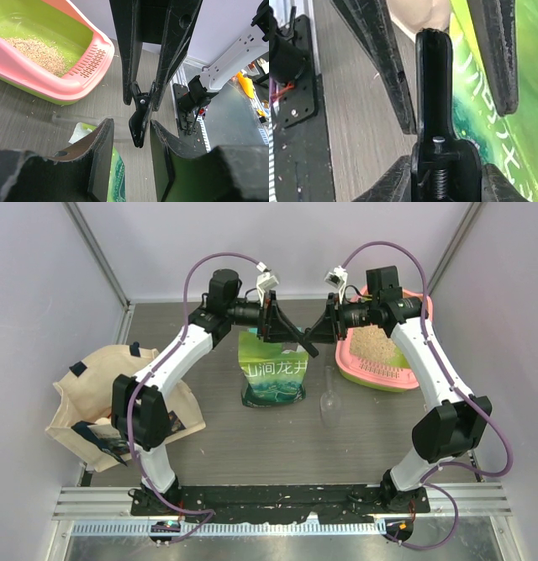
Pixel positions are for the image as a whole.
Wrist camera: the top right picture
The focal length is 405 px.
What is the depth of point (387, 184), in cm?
11.4
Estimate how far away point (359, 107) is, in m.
0.578
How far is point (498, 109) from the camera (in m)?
0.160
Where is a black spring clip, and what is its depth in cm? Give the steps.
Location: (437, 134)
Opposite edges: (413, 154), (477, 153)
Span in the image = sqrt((477 - 413)**2 + (154 - 153)**2) = 64 px
Actual span ~ 2.1 cm
Distance from the camera = focal length * actual span / span in the image = 405 * 2.1 / 64 = 13.3 cm
